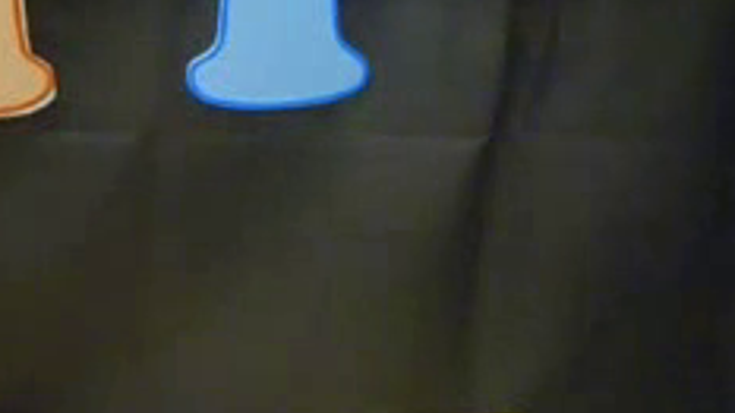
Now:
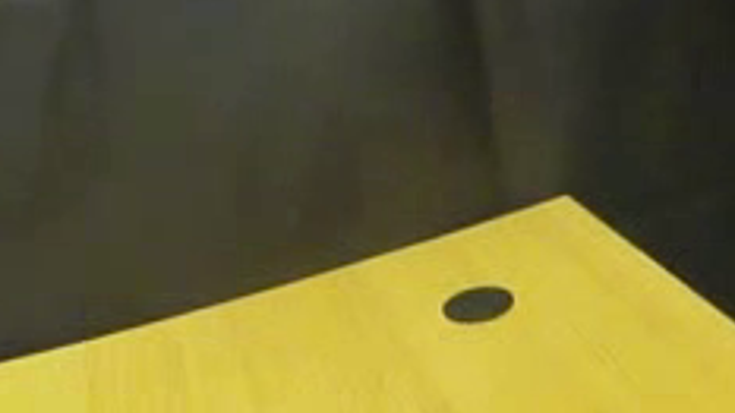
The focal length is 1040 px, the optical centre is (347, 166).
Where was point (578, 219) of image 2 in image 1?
out of view
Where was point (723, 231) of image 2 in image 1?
out of view
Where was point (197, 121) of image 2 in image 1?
[205, 279]
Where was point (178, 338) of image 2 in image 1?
out of view
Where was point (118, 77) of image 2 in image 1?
[147, 224]
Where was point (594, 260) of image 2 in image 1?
out of view
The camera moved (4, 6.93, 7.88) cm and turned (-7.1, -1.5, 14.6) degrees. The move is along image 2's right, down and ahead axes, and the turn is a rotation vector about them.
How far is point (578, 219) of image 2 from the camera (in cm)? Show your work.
In image 1: out of view, so can't triangulate
Depth ≈ 89.5 cm
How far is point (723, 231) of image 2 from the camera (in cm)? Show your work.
In image 1: out of view, so can't triangulate
Depth ≈ 103.5 cm
